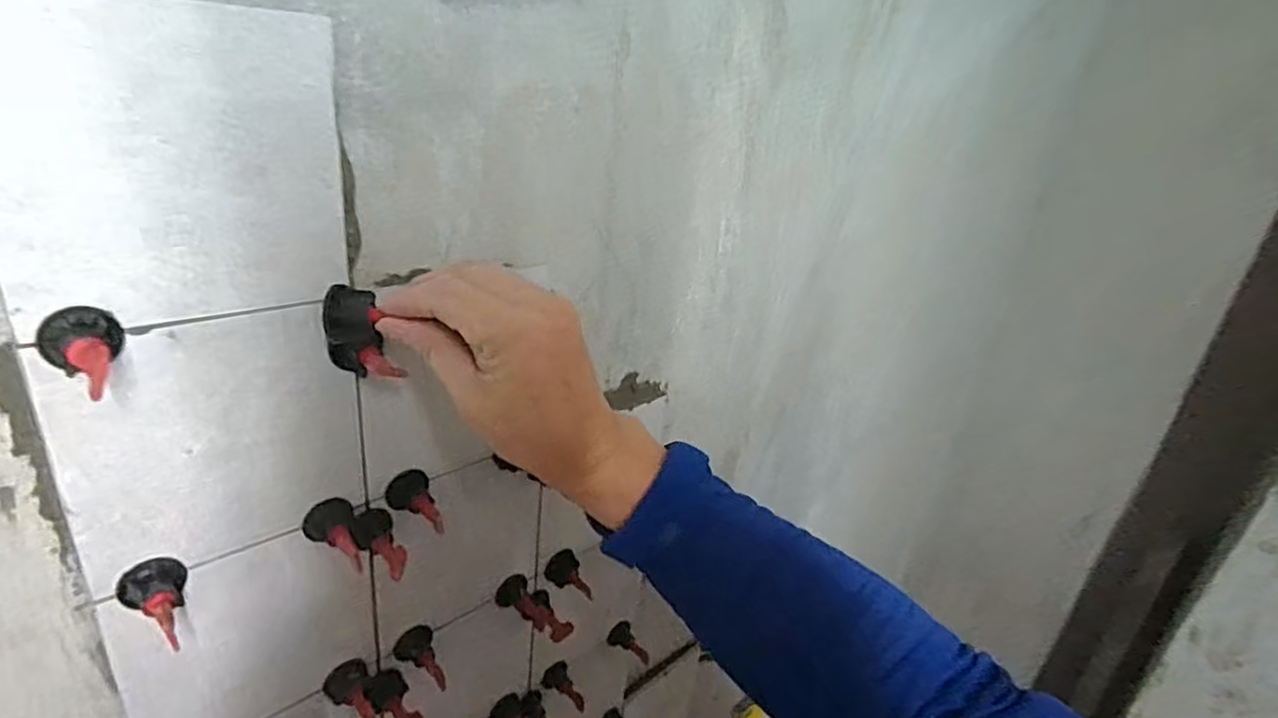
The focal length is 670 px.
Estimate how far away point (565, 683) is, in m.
0.67
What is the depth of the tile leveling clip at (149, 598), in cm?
36.1
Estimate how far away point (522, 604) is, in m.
0.58
